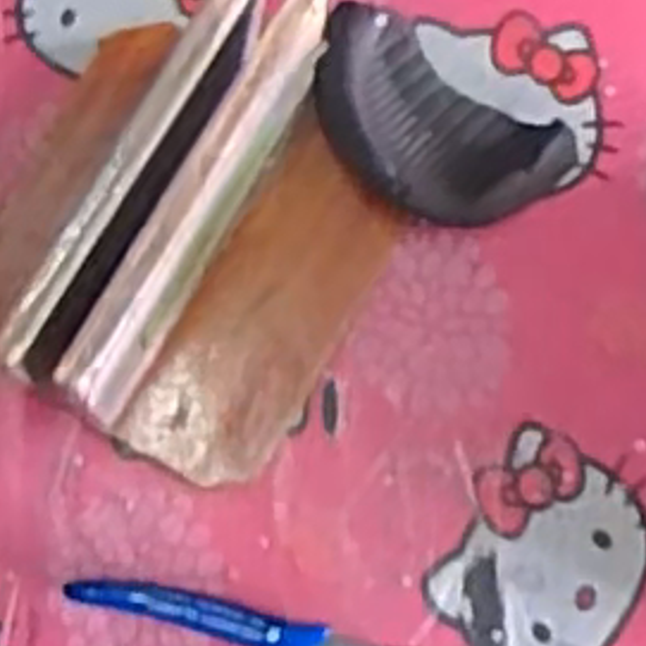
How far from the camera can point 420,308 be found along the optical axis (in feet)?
1.756

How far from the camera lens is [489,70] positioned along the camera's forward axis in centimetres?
55.2

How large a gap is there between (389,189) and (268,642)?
0.166 meters

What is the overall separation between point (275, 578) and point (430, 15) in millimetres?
226

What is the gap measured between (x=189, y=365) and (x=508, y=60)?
0.175 meters

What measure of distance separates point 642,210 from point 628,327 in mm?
46

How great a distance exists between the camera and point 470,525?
1.721 feet

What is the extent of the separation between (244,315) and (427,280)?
0.234ft

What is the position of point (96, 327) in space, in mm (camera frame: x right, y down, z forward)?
(-66, 1, 406)

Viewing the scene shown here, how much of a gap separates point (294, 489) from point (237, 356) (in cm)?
5.3

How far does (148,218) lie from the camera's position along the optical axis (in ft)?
1.357

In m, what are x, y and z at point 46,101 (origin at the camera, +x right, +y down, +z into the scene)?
(-0.108, -0.087, 0.535)

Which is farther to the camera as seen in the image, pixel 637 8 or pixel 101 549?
pixel 637 8

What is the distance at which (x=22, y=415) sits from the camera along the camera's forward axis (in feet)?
1.685

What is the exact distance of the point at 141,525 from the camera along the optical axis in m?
0.512

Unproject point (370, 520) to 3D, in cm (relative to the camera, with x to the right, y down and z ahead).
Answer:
(1.7, 7.2, 52.1)

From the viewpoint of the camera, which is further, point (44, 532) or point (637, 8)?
point (637, 8)

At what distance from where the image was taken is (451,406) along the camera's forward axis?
1.743ft

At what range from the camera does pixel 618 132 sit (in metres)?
0.552

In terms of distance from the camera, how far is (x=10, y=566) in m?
0.503
